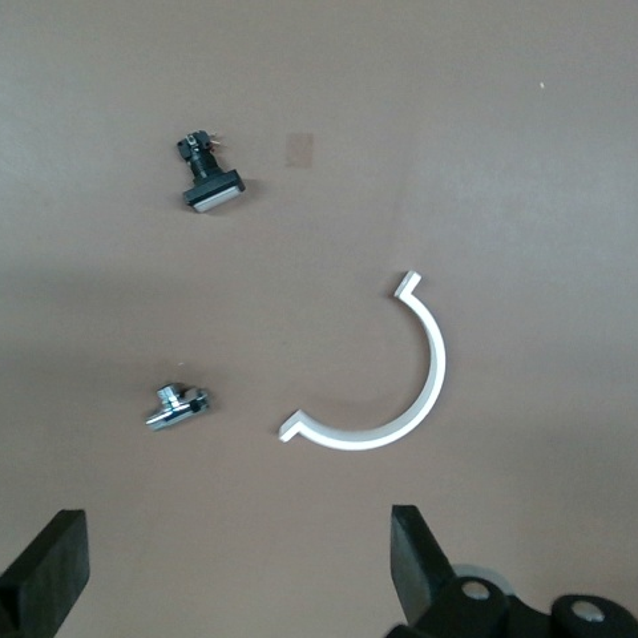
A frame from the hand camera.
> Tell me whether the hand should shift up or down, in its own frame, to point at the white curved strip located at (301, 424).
down
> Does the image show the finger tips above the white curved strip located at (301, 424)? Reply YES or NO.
NO
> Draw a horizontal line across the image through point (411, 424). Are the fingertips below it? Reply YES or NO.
YES
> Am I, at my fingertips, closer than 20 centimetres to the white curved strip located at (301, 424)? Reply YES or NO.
NO
